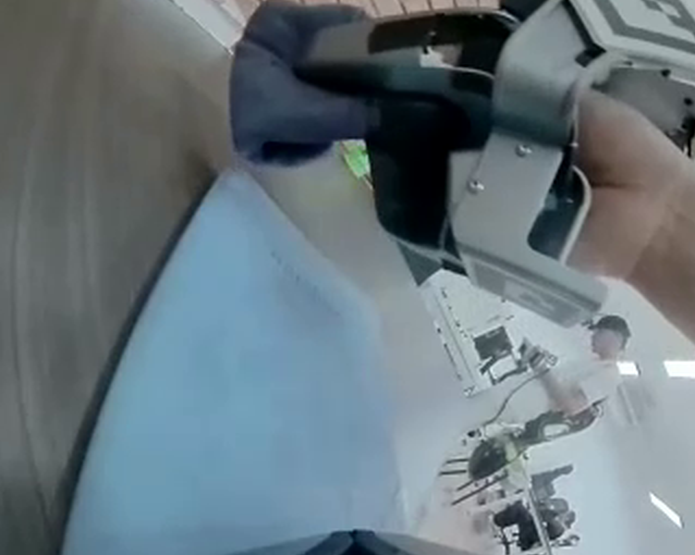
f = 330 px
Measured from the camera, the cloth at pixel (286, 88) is 15.1 centimeters away.
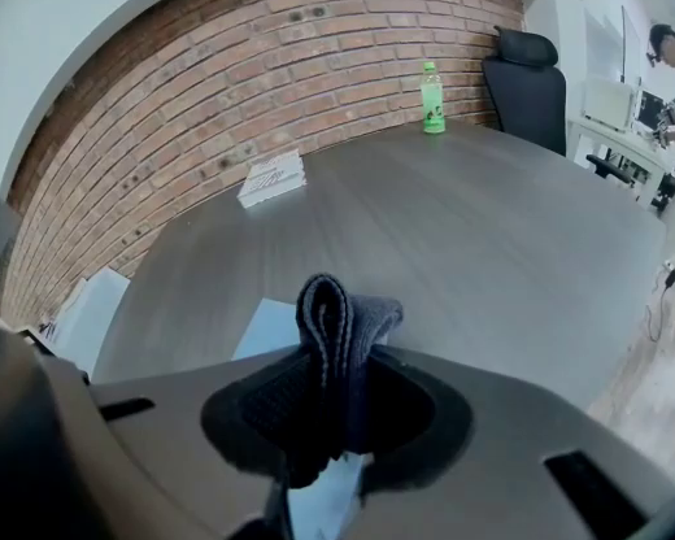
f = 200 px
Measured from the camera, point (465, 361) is 14.1 centimeters away.
